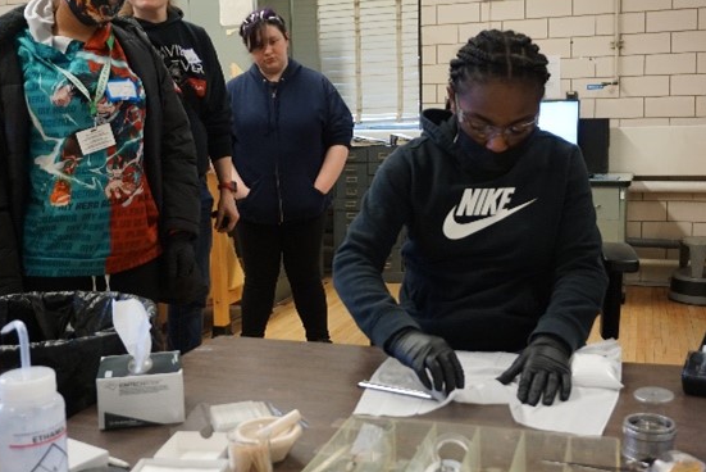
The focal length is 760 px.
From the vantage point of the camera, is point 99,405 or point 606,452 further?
point 99,405

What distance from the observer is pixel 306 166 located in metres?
2.99

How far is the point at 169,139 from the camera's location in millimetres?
1838

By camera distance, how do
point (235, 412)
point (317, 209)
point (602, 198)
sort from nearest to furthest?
point (235, 412) → point (317, 209) → point (602, 198)

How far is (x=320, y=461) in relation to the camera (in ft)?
2.87

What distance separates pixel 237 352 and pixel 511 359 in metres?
0.48

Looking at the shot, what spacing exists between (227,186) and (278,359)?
4.22 feet

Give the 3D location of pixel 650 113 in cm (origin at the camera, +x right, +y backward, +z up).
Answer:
(186, -471, 77)

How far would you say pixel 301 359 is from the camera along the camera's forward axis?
4.30 ft

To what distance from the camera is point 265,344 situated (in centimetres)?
140

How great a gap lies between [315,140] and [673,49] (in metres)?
2.74

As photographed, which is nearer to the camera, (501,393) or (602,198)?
(501,393)

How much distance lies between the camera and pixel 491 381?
1.16 m

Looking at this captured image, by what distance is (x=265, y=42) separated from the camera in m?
2.85

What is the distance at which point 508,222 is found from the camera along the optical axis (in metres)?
1.47

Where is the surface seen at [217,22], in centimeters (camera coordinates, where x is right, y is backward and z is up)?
(-84, -467, 133)

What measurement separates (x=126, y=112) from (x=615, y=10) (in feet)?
12.6

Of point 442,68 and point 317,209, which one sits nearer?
point 317,209

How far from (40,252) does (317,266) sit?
1449mm

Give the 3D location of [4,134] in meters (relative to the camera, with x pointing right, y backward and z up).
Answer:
(-0.72, -1.57, 0.21)

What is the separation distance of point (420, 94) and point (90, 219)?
13.0ft

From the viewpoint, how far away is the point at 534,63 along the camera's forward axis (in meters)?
1.38

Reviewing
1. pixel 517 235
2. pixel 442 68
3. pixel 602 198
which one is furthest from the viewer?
pixel 442 68
